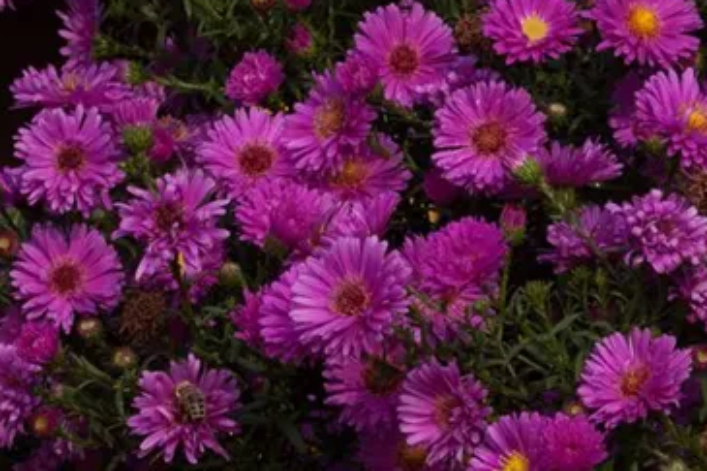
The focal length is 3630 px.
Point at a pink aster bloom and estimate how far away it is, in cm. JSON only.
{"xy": [487, 134], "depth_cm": 119.4}
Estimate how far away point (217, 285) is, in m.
1.22
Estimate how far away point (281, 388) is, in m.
1.20
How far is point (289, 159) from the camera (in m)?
1.22
